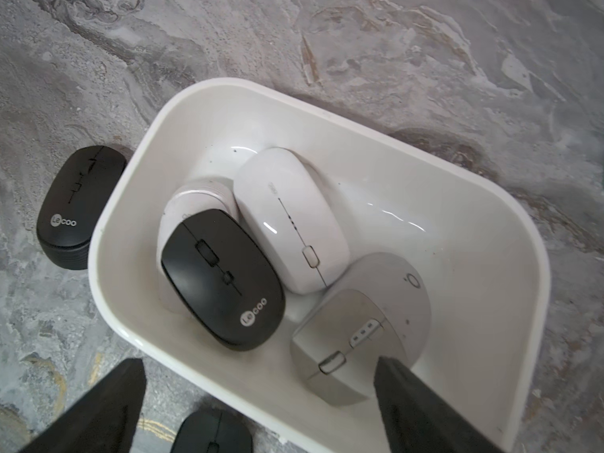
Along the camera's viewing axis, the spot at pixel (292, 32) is 26.2 centimeters out.
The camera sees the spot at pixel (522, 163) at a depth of 25.6 centimeters.
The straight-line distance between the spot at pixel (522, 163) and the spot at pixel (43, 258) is 41.6 centimeters.
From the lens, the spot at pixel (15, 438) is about 17.5 centimeters away.
